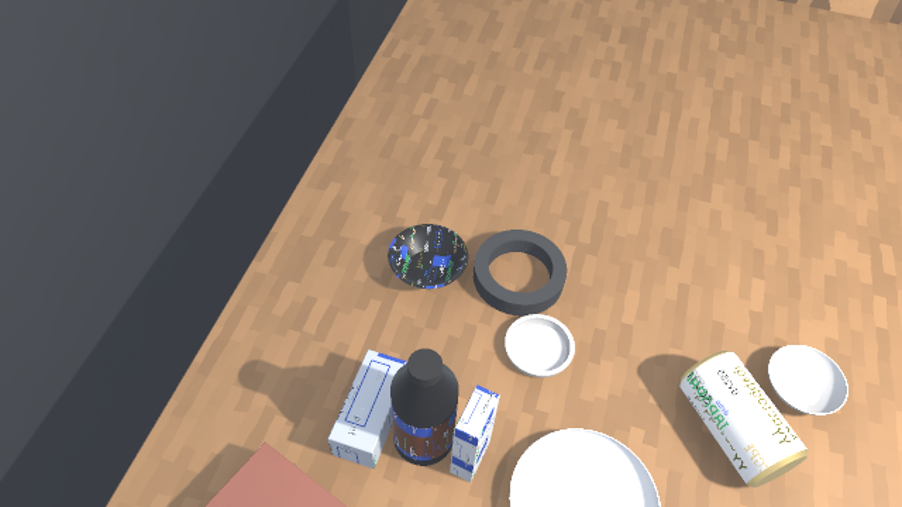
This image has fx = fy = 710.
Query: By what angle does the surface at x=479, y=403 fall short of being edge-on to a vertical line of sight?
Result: about 90 degrees
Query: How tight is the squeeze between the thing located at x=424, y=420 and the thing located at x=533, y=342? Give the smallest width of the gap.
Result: about 0.09 m
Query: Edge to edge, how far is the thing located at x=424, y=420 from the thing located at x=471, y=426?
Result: about 0.01 m
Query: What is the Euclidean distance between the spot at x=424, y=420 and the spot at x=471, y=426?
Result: about 0.04 m
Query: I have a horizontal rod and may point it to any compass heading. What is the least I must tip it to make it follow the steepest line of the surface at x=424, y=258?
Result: about 1 degree
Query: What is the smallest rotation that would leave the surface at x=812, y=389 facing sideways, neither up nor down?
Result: about 89 degrees
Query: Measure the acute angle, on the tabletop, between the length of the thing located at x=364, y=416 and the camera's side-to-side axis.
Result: about 72 degrees
